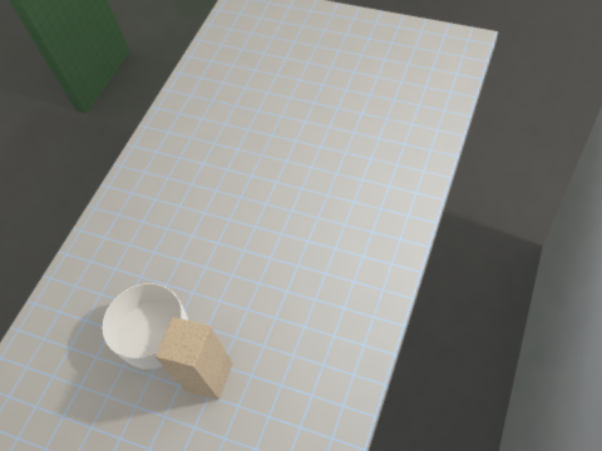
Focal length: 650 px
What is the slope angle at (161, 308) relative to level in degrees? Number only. 0
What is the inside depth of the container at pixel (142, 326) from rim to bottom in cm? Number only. 5.4
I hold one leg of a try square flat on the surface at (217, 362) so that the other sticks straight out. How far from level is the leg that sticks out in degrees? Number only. 0
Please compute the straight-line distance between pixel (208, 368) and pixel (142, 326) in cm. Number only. 19.4
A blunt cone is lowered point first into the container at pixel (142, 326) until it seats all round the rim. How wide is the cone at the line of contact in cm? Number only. 12.0
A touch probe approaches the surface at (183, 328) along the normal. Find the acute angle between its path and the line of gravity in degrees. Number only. 0
